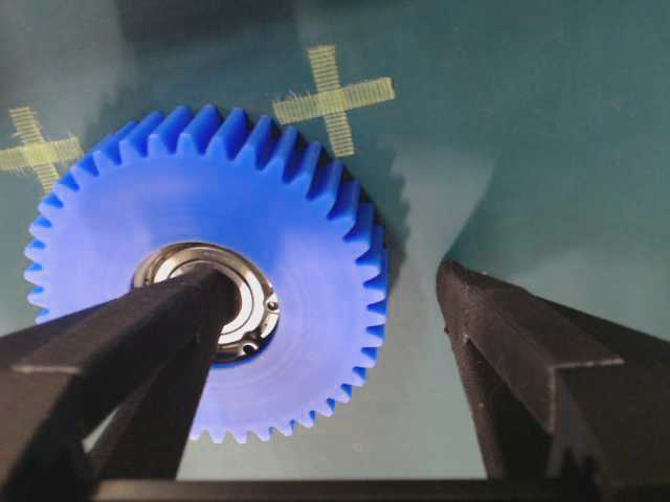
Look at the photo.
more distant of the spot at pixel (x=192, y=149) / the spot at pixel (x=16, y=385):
the spot at pixel (x=192, y=149)
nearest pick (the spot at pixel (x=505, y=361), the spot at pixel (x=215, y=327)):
the spot at pixel (x=505, y=361)
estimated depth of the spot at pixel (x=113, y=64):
5.9 inches
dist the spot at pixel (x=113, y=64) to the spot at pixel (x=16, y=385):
3.5 inches
